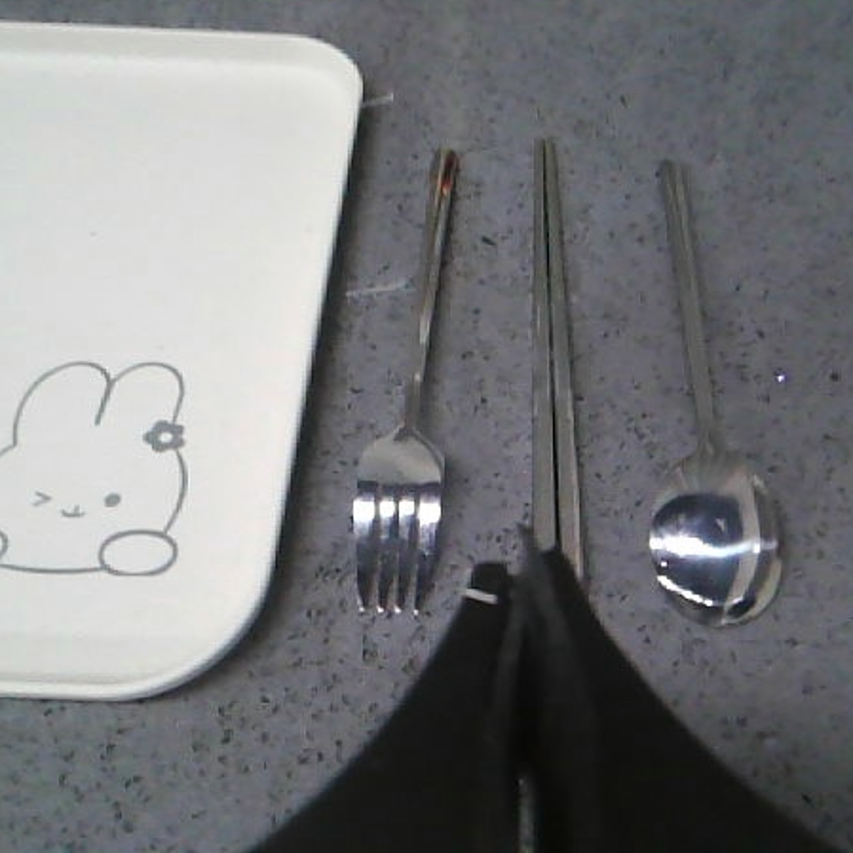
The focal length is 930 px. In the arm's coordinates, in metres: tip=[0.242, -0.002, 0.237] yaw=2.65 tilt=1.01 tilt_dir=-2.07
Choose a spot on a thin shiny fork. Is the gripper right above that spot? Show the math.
Thin shiny fork: at (401, 468)
Going straight down, the gripper lands at: (534, 848)
Offset right in the image: about -0.036 m
Offset up in the image: about 0.100 m
Image right, in the arm's axes = (cos(yaw), sin(yaw)) = (cos(2.65), sin(2.65)) = (-0.882, 0.472)
Image up, in the arm's axes = (-sin(yaw), cos(yaw)) = (-0.472, -0.882)
Move = offset right * image right + offset up * image up = -0.036 * (-0.882, 0.472) + 0.100 * (-0.472, -0.882) = (-0.015, -0.105) m
Goal = tip + move = (0.242, -0.002) + (-0.015, -0.105) = (0.227, -0.107) m
Length of the move = sqrt((-0.015)^2 + (-0.105)^2) = 0.106 m
Lined up (within 0.02 m)? 0.106 >= 0.02, so no
